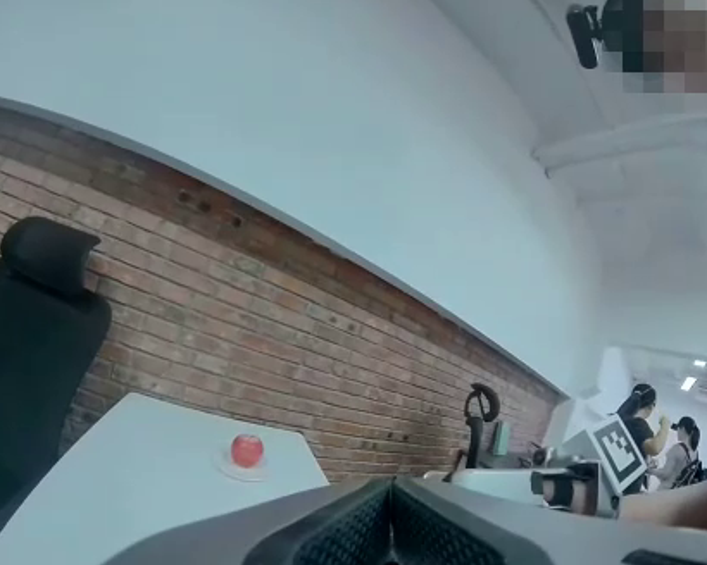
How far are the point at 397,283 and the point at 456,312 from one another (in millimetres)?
335

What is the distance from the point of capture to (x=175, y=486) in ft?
1.19

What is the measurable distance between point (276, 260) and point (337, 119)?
553 millimetres

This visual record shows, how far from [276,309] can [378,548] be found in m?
0.90

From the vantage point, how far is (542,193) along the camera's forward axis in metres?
1.61

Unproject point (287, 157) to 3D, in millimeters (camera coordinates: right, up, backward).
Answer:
(-215, 406, -839)

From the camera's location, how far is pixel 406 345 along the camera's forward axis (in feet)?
3.83

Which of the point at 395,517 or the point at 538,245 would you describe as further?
the point at 538,245

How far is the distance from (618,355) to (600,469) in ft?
11.03

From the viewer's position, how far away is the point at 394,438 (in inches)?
43.41

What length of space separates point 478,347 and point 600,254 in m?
2.42

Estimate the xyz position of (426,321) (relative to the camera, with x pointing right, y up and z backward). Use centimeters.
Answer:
(35.8, -18.4, -123.3)

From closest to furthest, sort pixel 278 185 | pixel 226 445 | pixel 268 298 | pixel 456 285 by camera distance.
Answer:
pixel 226 445 → pixel 278 185 → pixel 268 298 → pixel 456 285

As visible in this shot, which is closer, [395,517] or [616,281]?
[395,517]

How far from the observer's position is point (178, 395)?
739 mm

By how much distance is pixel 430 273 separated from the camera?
3.538 feet

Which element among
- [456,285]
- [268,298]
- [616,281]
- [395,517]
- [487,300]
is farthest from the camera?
[616,281]

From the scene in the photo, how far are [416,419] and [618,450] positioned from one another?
1.19m

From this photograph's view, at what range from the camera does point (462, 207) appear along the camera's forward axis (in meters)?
1.19

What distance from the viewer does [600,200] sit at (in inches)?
72.18

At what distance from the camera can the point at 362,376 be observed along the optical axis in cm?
105.3

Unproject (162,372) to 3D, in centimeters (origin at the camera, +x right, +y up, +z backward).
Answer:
(-62.9, -26.0, -73.0)

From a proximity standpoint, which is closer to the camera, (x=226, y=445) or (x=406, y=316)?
(x=226, y=445)
